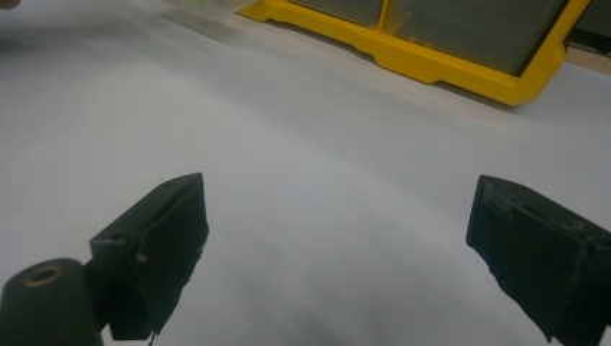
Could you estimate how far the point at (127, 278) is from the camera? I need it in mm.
61 millimetres
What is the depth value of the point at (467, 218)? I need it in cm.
18.3 centimetres
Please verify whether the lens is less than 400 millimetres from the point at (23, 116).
yes
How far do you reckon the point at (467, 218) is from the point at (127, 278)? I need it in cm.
17.9 centimetres
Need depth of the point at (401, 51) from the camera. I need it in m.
0.269 metres
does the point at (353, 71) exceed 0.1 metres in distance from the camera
yes
